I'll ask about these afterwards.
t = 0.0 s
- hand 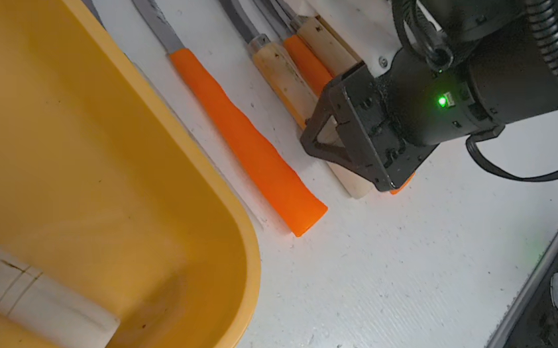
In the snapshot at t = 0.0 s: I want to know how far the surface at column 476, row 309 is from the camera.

37.2cm.

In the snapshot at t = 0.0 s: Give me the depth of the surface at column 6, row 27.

25.3cm.

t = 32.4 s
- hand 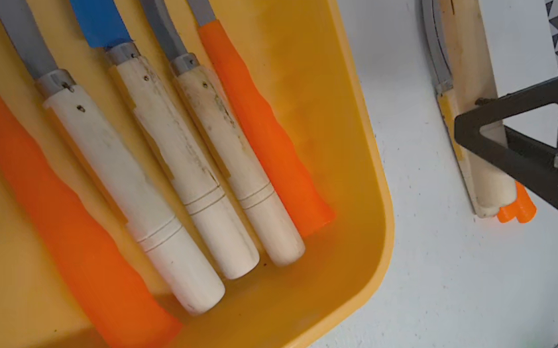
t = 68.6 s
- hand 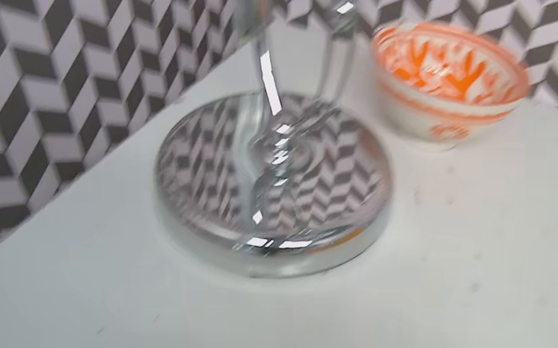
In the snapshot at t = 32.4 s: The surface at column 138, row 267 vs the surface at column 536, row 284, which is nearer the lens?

The surface at column 138, row 267.

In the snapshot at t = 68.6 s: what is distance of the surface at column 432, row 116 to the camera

32.2cm.

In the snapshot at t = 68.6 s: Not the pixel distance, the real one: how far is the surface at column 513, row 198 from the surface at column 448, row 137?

6.2cm.

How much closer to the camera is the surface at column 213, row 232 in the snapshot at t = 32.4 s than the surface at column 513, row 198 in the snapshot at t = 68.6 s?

4.9cm.

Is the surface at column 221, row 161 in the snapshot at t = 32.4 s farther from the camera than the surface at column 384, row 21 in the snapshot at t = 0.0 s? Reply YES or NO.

YES.

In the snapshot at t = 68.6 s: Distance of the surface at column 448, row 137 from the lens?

33.4cm.

